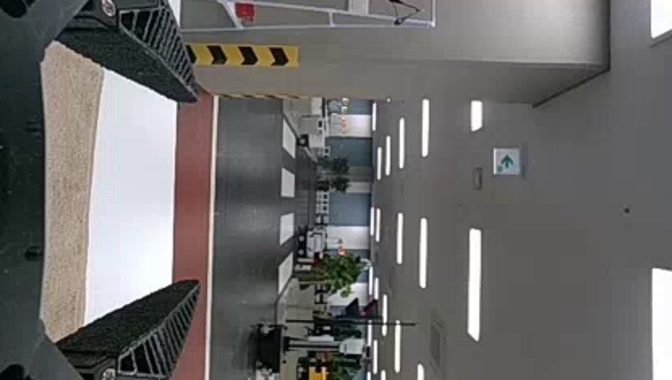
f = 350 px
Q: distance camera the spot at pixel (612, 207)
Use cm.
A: Roughly 204.6 centimetres
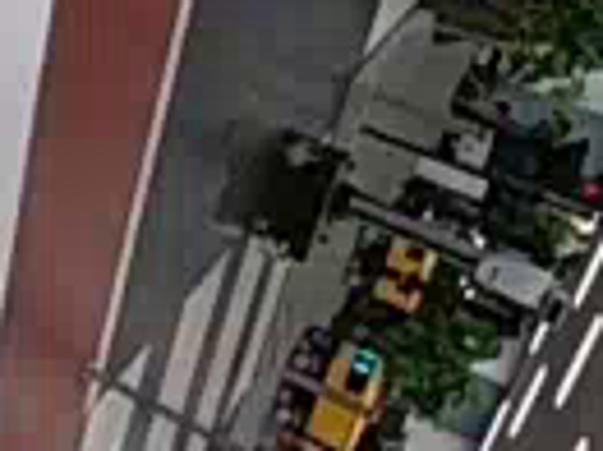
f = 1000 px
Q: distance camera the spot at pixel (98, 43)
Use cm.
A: Roughly 269.0 centimetres
